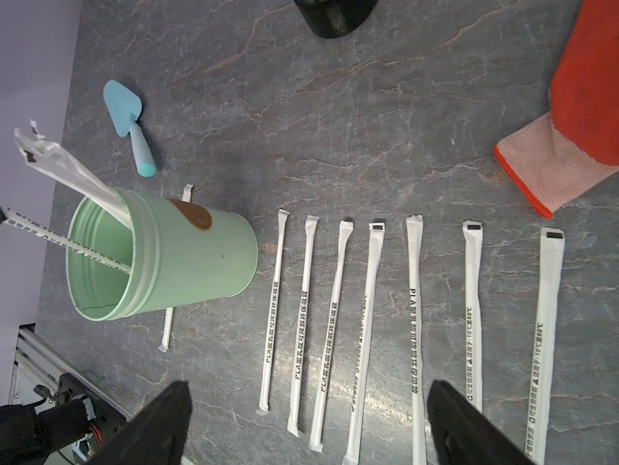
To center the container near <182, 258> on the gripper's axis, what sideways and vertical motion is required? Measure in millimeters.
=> The sideways and vertical offset from the gripper's axis to the container near <182, 258> is 113 mm left and 37 mm down.
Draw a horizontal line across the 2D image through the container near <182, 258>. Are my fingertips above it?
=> No.
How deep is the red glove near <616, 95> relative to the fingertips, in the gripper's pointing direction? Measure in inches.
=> The forward distance from the fingertips along the tool axis to the red glove near <616, 95> is 6 in.
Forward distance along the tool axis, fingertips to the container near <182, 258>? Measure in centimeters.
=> Along the gripper's pointing direction, the container near <182, 258> lies ahead of the fingertips by 15 cm.
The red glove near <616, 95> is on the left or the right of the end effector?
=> To line up with the red glove near <616, 95>, the gripper must shift right.
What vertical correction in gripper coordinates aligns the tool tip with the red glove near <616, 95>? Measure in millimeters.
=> For the arm to point straight at the red glove near <616, 95>, its up/down shift in the gripper frame is 86 mm up.
